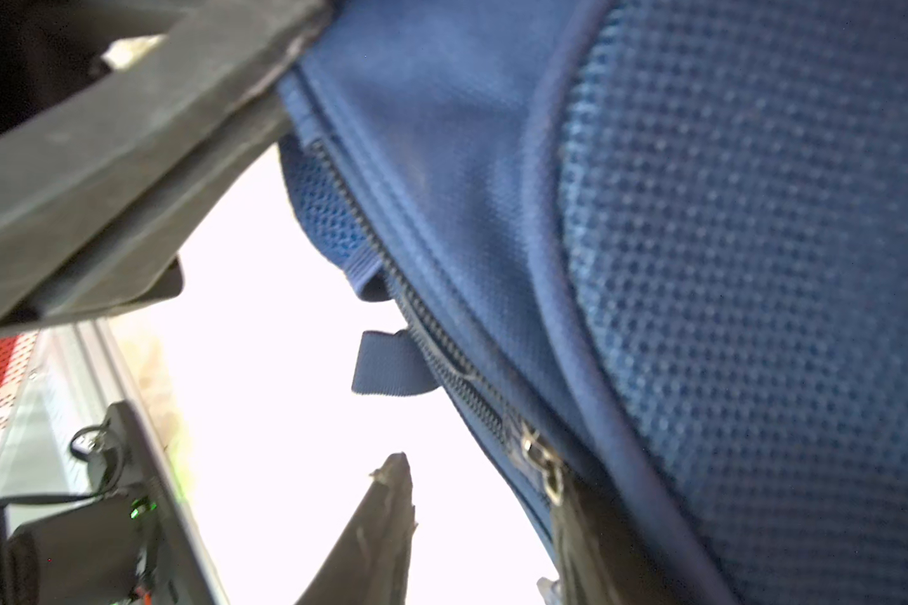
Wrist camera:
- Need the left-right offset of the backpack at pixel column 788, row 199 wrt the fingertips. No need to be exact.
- Maybe 4 centimetres to the right.
